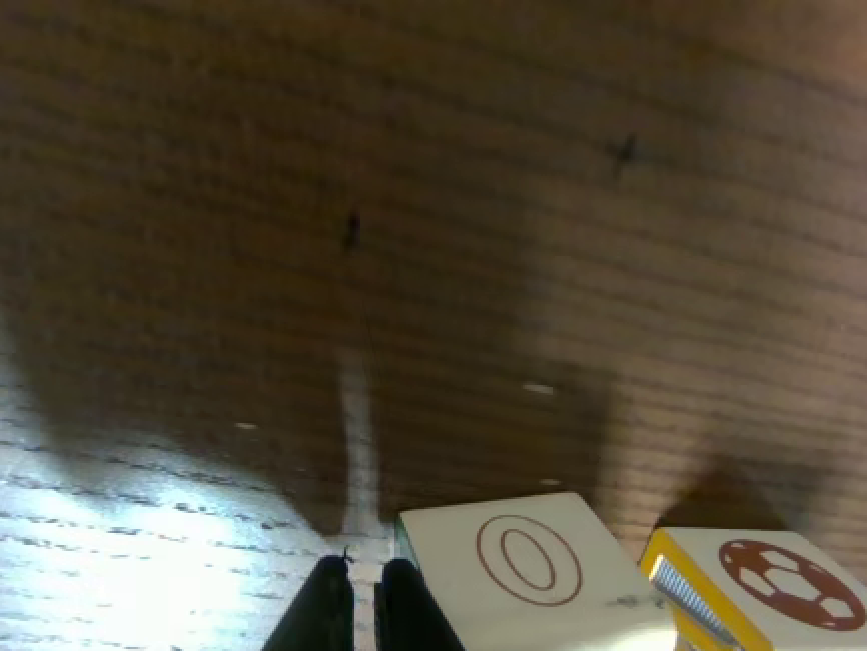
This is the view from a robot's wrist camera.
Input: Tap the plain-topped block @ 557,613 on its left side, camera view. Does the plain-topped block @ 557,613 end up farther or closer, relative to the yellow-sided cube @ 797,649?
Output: closer
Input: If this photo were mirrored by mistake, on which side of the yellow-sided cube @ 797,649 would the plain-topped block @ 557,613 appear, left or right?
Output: right
